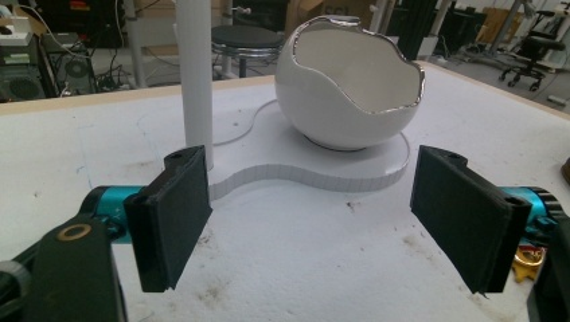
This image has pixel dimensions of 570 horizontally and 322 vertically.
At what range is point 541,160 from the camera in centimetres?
35.1

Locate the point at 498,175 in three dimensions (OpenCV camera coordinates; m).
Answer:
(0.228, 0.015, 0.311)

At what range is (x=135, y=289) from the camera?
0.525 ft

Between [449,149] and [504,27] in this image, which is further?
[504,27]

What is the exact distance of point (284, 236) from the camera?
20.4 centimetres

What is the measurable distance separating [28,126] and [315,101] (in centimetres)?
26.5

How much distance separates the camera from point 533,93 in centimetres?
289.7

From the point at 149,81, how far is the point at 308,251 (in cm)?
198.9

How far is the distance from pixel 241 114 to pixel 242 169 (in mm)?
122

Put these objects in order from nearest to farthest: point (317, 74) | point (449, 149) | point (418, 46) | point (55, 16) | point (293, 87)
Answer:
1. point (317, 74)
2. point (293, 87)
3. point (449, 149)
4. point (418, 46)
5. point (55, 16)

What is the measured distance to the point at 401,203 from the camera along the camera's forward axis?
0.823 ft

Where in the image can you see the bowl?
(352, 94)

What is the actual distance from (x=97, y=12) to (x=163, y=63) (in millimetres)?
556

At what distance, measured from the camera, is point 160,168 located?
24.5 centimetres

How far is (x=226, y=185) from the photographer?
0.229m

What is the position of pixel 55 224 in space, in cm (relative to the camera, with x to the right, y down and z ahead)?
(-14.8, 4.1, 18.6)

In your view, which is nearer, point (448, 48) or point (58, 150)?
point (58, 150)

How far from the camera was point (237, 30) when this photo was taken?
3.916ft
